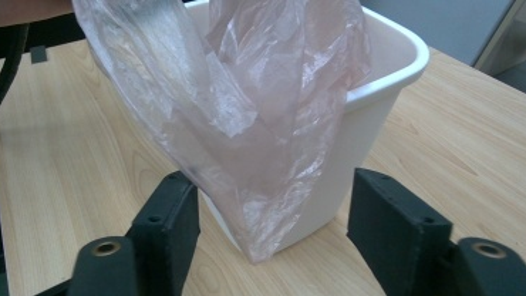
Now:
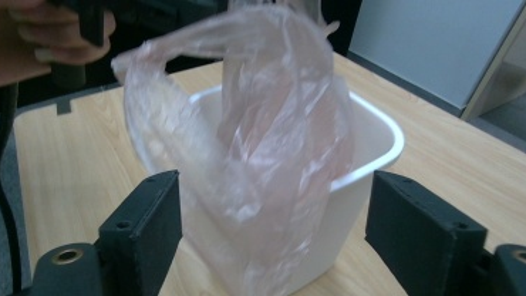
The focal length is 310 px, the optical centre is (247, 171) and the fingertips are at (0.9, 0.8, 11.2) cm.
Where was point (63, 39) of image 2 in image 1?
out of view
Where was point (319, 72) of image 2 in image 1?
out of view
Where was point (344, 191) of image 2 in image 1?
[361, 105]
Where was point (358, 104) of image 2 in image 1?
[370, 16]
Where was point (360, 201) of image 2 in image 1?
[378, 121]
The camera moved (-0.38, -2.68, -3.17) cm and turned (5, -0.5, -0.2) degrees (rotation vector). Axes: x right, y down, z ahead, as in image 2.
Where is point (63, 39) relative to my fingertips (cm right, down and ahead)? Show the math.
Same point in image 1: out of view, so can't triangulate
Estimated depth ~ 21.6 cm
Right of the camera ~ -13.0 cm
Down from the camera ~ -9.3 cm
From the fingertips = (right, down, depth) - fingertips = (-13.0, -9.3, 21.6) - (0.9, 0.8, 11.2) = (-13.9, -10.1, 10.4) cm
Between the fingers? no
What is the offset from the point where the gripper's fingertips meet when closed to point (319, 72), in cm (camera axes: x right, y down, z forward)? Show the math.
Same point in image 1: out of view, so can't triangulate
Estimated depth ~ 15.8 cm
Right of the camera = (x - centre x) * depth / focal length = (319 - 247) * 15.8 / 310 = 3.7 cm
Down from the camera = (y - centre y) * depth / focal length = (72 - 171) * 15.8 / 310 = -5.0 cm
From the fingertips = (right, down, depth) - fingertips = (3.7, -5.0, 15.8) - (0.9, 0.8, 11.2) = (2.8, -5.8, 4.6) cm
Between the fingers? no
